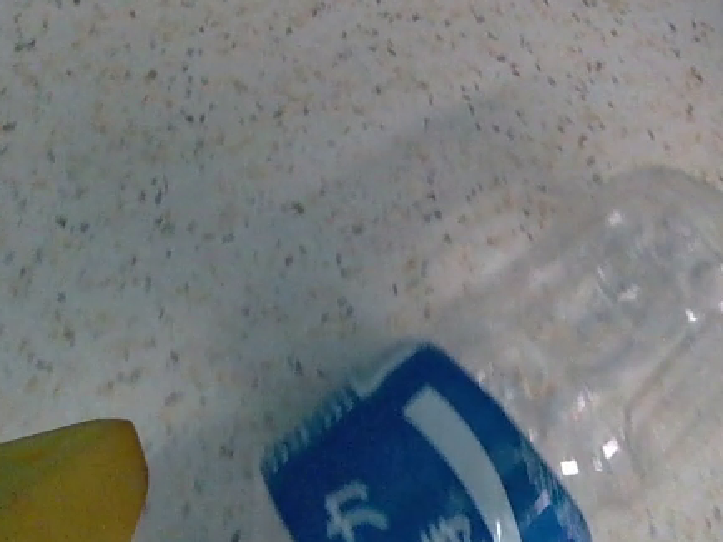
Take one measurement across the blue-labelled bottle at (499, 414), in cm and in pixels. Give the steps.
Physical size ≈ 6.9 cm
Endpoints: (434, 335), (590, 525)
Size in the image = √((590 − 434)² + (525 − 335)²) = 246 px
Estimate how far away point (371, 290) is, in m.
0.189
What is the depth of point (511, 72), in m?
0.215
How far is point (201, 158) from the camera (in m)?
0.191
